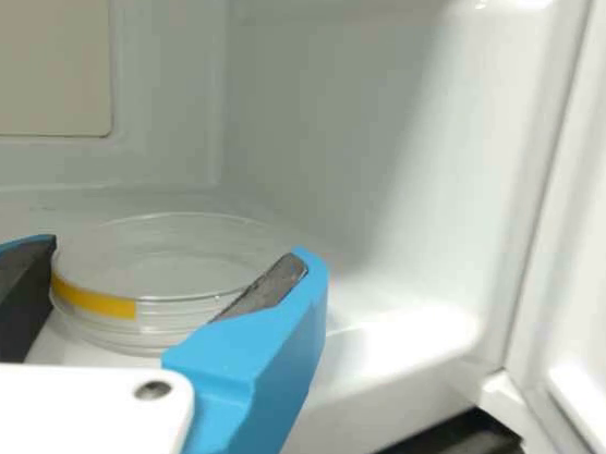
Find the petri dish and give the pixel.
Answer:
(166,271)

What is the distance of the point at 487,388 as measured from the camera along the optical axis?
0.22 m

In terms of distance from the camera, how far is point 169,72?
35.8cm

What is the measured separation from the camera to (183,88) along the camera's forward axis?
1.204 feet

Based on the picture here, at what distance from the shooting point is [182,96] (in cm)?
36.9

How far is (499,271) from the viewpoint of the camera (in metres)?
0.21

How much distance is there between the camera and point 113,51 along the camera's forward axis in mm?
334

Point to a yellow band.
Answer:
[95,303]

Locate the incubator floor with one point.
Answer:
(341, 414)

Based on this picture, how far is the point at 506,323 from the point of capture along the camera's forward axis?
0.22 metres
